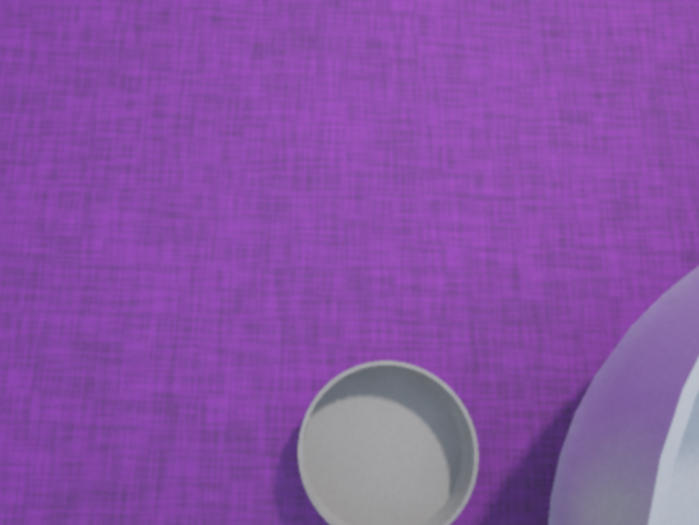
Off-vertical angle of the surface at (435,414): 90 deg
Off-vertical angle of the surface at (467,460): 6 deg
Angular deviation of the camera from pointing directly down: 15 deg
